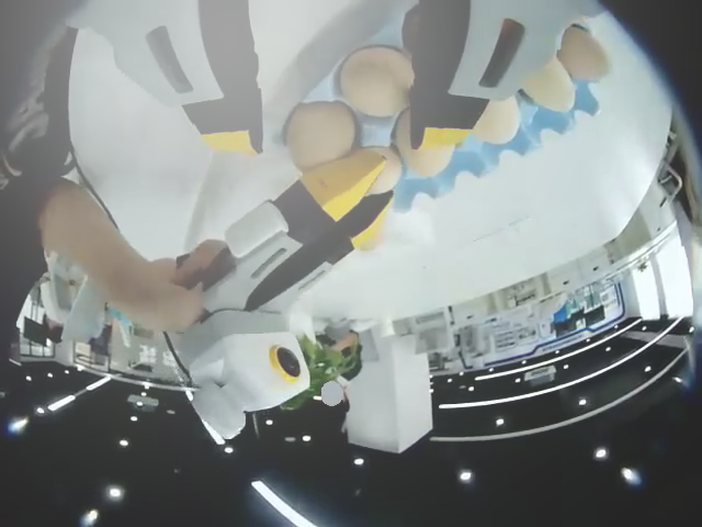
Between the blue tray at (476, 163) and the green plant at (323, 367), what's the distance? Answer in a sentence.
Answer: The Euclidean distance from the blue tray at (476, 163) to the green plant at (323, 367) measures 71.9 cm.
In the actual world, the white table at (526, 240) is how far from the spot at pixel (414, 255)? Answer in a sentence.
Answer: The actual distance between the white table at (526, 240) and the spot at pixel (414, 255) is close to 25.6 cm.
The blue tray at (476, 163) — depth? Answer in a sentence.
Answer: The blue tray at (476, 163) appears at a camera distance of 15.6 cm.
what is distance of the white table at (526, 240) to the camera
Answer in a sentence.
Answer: The camera's distance to the white table at (526, 240) comes out to 37.2 cm.
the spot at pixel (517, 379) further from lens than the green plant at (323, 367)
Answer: yes
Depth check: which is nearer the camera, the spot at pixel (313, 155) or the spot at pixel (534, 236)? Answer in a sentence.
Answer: Depth-wise, of the spot at pixel (313, 155) and the spot at pixel (534, 236), the nearer is the spot at pixel (313, 155).
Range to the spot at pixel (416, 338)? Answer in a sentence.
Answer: The range from the camera to the spot at pixel (416, 338) is 278.5 cm.
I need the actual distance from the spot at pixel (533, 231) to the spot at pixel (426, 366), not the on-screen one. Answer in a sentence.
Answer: The vector from the spot at pixel (533, 231) to the spot at pixel (426, 366) has a length of 372.8 cm.
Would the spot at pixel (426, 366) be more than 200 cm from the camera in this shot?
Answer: yes
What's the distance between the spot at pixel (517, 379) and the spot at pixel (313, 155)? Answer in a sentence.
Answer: As the crow flies, the spot at pixel (517, 379) to the spot at pixel (313, 155) is 692.3 cm.
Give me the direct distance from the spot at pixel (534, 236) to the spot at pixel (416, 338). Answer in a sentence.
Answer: Going straight from the spot at pixel (534, 236) to the spot at pixel (416, 338) covers 272.4 cm.
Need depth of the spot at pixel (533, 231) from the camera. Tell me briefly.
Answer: The depth of the spot at pixel (533, 231) is 33.3 cm.
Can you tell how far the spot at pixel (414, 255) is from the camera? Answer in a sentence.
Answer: The range from the camera to the spot at pixel (414, 255) is 39.9 cm.
